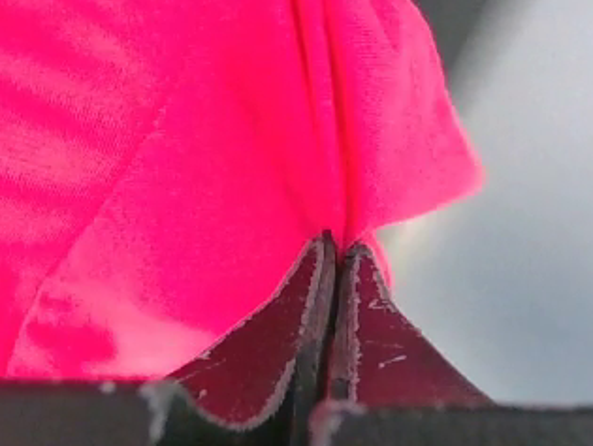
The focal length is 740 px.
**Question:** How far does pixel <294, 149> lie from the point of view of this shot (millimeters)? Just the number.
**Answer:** 181

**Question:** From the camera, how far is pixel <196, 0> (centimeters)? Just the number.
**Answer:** 19.1

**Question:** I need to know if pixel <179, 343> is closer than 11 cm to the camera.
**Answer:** no

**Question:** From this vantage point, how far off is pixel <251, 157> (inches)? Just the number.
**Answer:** 7.4

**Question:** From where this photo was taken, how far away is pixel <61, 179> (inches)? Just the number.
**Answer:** 7.7

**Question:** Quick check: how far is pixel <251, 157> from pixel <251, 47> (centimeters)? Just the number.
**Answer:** 2.7

